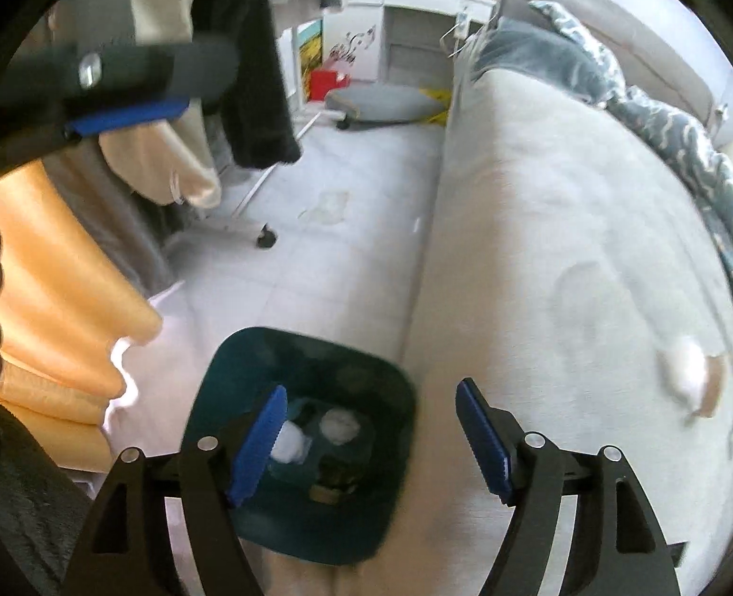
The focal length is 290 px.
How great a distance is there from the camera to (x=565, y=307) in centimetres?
15.6

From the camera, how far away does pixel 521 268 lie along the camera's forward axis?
189 mm

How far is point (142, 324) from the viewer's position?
49.8 cm

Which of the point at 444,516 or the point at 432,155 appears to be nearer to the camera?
the point at 444,516

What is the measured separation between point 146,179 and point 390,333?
55.4 cm

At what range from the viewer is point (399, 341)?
23.21 inches

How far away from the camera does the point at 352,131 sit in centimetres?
100.9

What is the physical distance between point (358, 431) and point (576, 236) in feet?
1.432

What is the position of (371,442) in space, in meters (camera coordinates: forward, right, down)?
(0.470, 0.007, 0.256)

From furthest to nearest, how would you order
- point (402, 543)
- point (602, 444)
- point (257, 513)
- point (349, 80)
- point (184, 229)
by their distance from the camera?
point (349, 80) > point (184, 229) > point (257, 513) > point (402, 543) > point (602, 444)

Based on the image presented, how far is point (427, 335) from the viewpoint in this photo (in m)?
0.306

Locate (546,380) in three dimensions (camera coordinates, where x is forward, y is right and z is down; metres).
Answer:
(0.136, 0.101, 0.046)

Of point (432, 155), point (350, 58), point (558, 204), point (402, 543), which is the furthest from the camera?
point (350, 58)

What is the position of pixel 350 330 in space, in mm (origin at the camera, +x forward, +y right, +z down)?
(599, -33, 67)

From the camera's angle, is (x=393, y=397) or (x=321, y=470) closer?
(x=393, y=397)

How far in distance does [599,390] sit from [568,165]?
0.254 metres

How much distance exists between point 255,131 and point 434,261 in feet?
1.121

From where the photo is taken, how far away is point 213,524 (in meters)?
0.040

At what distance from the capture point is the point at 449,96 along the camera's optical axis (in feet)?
3.788

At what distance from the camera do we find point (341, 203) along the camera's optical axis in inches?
31.15

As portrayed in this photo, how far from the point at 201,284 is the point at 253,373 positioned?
41.1 cm

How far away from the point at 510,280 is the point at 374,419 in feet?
1.224

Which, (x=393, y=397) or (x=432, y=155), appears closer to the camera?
(x=393, y=397)
